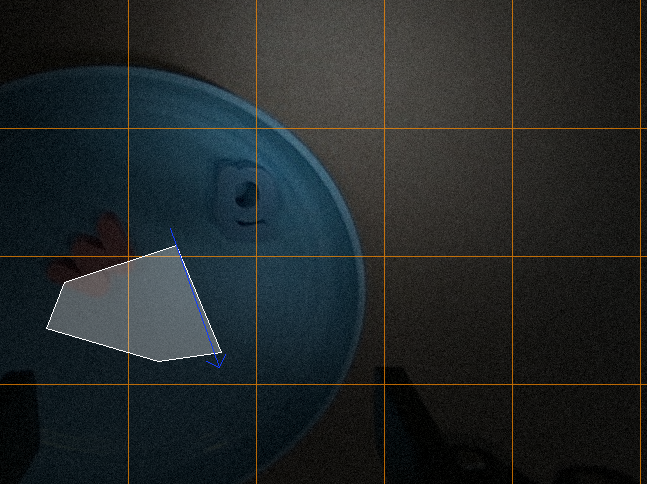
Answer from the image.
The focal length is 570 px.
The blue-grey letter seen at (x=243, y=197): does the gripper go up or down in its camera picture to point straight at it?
up
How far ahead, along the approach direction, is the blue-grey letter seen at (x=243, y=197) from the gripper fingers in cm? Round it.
7cm
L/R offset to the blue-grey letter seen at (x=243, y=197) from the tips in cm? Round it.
right: 1cm
